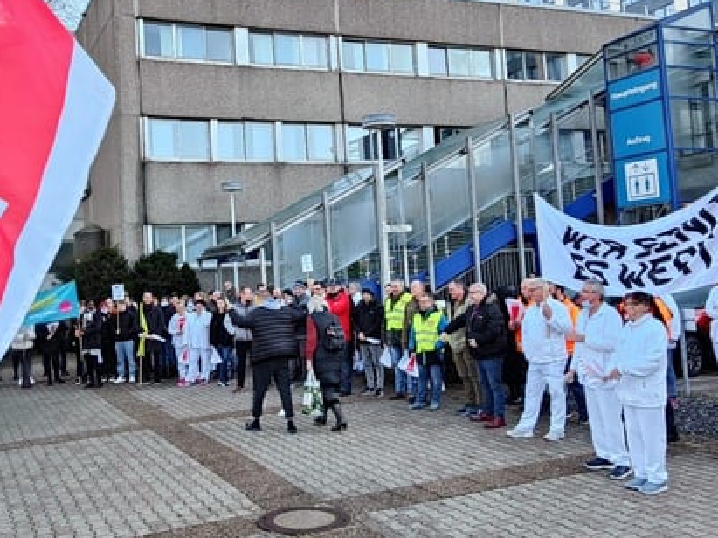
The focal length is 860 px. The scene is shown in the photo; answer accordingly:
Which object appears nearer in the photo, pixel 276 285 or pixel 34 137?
pixel 34 137

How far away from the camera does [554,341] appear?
10.7 meters

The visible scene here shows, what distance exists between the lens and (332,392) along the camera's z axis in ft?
39.4

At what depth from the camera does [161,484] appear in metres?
9.17

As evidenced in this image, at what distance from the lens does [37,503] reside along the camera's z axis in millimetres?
8628

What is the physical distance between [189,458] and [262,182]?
20750mm

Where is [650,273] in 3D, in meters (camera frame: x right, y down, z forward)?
(3.34, 0.03, 10.33)

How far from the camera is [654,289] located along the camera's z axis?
10203 mm

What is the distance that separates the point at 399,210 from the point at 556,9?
829 inches

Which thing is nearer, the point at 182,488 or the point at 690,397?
the point at 182,488

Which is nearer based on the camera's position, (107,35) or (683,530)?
(683,530)

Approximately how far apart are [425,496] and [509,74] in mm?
31258

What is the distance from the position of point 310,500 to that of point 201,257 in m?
18.0

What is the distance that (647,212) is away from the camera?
65.8ft

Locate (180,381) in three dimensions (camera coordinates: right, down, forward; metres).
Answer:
(-4.13, 2.56, 19.53)

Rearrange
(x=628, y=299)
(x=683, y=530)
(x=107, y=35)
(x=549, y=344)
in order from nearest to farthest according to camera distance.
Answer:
(x=683, y=530), (x=628, y=299), (x=549, y=344), (x=107, y=35)

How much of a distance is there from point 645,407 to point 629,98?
13.1 meters

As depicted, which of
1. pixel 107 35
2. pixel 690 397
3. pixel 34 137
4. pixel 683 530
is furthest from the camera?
pixel 107 35

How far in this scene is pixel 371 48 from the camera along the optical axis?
110ft

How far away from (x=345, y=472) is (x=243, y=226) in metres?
21.3

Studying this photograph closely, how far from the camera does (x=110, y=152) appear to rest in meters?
29.1

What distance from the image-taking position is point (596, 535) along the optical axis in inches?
275

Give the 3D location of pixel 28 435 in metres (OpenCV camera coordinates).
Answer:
(-5.06, 2.53, 12.82)
